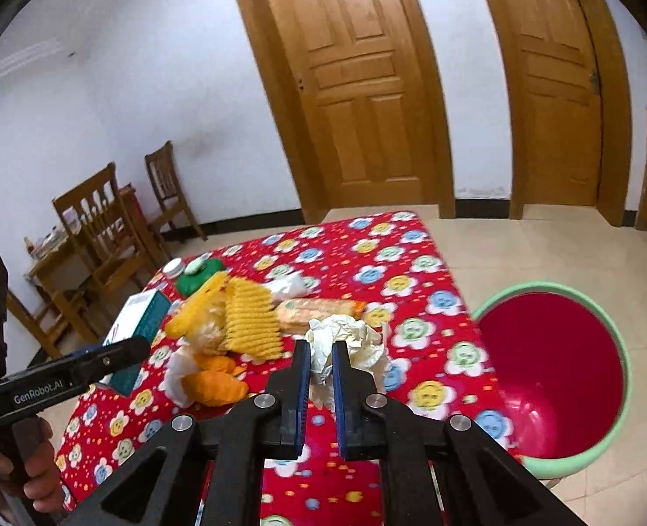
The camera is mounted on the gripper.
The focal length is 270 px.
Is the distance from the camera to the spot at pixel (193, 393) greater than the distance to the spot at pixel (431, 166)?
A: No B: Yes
A

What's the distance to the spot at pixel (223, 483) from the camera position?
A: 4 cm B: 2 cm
A

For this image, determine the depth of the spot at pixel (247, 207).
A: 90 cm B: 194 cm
B

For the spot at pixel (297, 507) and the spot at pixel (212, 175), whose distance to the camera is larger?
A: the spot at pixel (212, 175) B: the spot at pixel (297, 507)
A

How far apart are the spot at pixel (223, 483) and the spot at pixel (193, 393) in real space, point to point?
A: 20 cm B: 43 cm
A

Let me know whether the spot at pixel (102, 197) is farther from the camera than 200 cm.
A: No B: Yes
A

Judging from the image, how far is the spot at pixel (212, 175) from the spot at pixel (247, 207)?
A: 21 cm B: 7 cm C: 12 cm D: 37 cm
D

